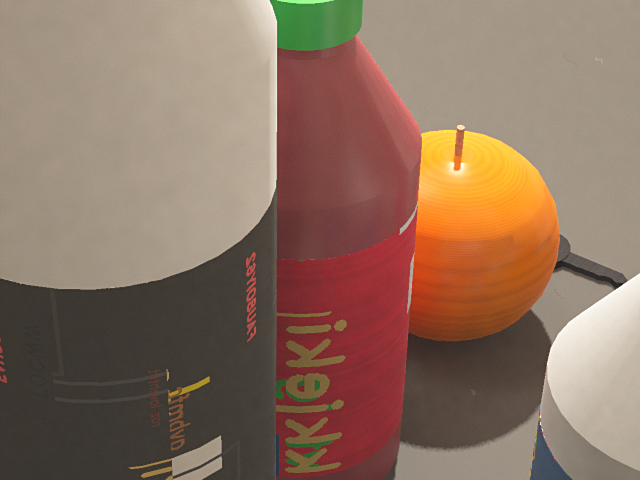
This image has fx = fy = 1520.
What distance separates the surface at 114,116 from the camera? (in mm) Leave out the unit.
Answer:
271
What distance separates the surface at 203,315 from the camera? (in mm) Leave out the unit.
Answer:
308
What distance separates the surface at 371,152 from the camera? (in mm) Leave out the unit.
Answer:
383
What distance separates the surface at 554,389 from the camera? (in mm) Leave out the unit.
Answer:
345
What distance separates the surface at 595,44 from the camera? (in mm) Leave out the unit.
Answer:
663
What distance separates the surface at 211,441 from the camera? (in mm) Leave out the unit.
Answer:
332
